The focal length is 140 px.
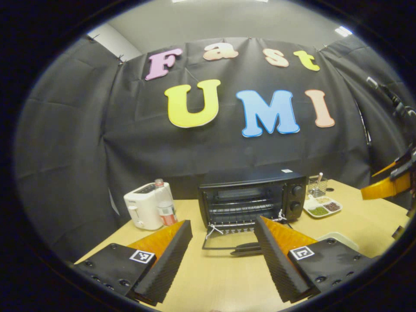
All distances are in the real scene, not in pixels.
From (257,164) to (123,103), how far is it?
3.459 feet

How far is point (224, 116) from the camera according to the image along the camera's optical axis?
2.544 ft

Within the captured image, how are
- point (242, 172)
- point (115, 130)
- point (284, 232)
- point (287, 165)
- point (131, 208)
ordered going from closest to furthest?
point (284, 232)
point (131, 208)
point (242, 172)
point (287, 165)
point (115, 130)

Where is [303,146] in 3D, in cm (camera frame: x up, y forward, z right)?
(7.0, 69.3, 57.1)

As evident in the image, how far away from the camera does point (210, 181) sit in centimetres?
47.9

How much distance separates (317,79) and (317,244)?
1.23 metres

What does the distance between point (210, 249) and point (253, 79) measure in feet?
3.37

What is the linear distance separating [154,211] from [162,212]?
0.141ft

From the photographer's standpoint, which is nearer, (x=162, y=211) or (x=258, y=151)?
(x=162, y=211)

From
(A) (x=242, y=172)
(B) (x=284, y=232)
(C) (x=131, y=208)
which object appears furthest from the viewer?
(A) (x=242, y=172)

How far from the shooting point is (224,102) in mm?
776

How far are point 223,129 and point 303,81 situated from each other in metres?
0.75

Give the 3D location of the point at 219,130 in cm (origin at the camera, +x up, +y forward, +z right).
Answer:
(16.8, 78.0, 6.2)

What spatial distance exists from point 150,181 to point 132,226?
39.3cm

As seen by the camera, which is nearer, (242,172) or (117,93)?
(242,172)

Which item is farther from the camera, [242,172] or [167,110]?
[167,110]

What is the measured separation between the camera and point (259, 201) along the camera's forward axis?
0.53 m

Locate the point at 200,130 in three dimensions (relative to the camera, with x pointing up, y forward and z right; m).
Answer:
(0.166, 0.788, -0.047)

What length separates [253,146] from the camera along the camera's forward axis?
75.8cm

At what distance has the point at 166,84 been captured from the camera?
32.54 inches

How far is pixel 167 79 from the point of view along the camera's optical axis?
2.727ft

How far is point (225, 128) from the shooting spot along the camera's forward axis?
0.78m

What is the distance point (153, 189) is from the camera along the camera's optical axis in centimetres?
55.2
